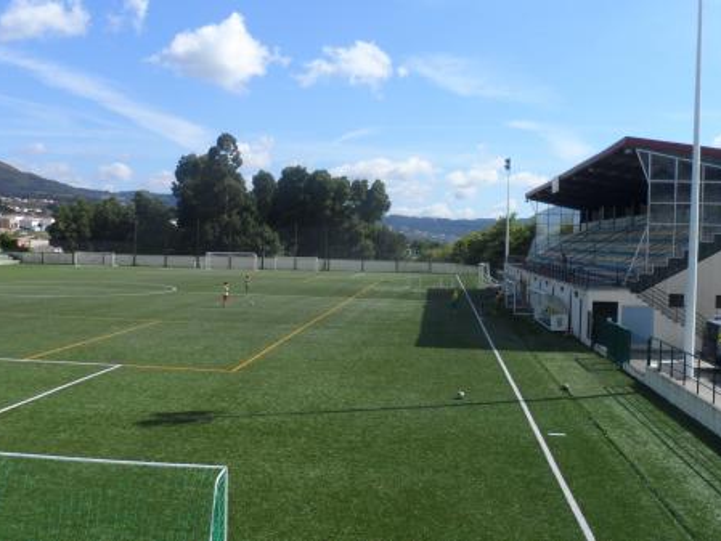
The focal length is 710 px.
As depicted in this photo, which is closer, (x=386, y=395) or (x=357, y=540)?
(x=357, y=540)

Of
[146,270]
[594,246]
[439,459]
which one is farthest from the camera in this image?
[146,270]

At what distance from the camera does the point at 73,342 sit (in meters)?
24.2

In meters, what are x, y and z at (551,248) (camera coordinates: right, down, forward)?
(15.90, -1.86, 59.45)

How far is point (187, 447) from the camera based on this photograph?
12745 mm

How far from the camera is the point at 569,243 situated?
55826 mm

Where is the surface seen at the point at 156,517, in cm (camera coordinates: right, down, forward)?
(-272, 329, 952)

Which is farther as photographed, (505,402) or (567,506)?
(505,402)

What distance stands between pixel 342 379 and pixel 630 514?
1010 centimetres

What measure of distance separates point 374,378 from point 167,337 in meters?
9.82

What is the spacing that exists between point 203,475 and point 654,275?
73.7 ft

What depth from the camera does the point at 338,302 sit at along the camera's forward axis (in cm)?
4297

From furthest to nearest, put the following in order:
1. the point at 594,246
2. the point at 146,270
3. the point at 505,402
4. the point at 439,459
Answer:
the point at 146,270 → the point at 594,246 → the point at 505,402 → the point at 439,459

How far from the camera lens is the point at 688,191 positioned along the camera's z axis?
30.9 meters

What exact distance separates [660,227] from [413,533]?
1013 inches

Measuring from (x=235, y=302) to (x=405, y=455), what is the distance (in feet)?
96.1

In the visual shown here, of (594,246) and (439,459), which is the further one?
(594,246)

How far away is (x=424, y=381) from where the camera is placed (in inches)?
757

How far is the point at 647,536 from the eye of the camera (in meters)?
9.24

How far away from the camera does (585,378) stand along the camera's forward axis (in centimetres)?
2045

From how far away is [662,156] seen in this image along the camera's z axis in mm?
30409

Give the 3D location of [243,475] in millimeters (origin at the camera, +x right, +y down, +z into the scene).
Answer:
(-1852, 3247, 11283)

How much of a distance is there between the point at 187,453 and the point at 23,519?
3.43 metres
